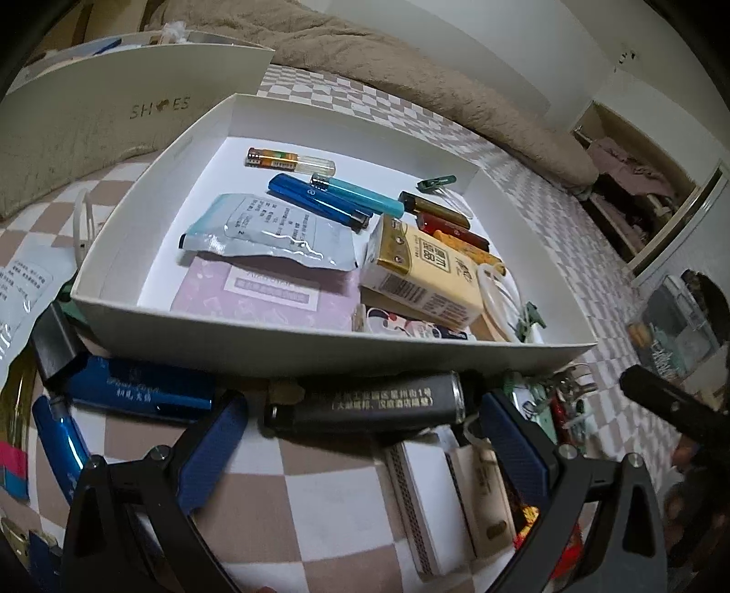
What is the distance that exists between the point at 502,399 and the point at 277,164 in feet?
0.773

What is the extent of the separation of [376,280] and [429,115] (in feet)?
2.580

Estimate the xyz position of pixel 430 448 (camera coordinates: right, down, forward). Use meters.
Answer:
(0.029, 0.057, 0.105)

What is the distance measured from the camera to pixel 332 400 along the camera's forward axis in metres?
0.105

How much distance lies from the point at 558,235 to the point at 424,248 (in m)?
0.528

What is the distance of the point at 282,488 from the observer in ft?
0.300

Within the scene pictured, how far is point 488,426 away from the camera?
9.7cm

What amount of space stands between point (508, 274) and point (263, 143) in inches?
11.37

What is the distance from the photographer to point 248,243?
0.437 ft

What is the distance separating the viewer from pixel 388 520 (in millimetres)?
96

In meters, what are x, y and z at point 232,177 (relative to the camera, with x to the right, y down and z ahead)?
(-0.105, -0.109, 0.190)

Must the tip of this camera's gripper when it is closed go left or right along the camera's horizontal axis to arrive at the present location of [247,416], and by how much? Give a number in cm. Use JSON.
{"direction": "left", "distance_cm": 4.7}

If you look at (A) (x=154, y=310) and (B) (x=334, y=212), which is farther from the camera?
(B) (x=334, y=212)

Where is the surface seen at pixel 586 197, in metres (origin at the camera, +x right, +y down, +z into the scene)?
(1.127, -0.578, 0.985)

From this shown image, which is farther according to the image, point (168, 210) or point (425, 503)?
point (168, 210)

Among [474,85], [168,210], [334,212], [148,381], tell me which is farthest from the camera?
[474,85]

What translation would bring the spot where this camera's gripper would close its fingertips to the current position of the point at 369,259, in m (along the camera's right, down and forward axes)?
(0.004, -0.064, 0.025)

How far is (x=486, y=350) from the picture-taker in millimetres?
113

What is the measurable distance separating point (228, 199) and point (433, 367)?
15.6 centimetres

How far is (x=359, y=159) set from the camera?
0.287m

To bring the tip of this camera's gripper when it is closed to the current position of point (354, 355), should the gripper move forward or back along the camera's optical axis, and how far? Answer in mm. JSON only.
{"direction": "back", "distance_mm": 33}

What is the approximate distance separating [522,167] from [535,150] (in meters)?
0.121

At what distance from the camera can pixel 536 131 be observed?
76.7 cm

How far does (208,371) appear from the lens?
0.330ft

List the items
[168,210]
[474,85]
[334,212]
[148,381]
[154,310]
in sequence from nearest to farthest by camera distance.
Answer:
1. [154,310]
2. [148,381]
3. [168,210]
4. [334,212]
5. [474,85]

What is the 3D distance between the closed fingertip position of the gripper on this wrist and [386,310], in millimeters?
46

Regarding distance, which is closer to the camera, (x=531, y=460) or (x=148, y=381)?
(x=531, y=460)
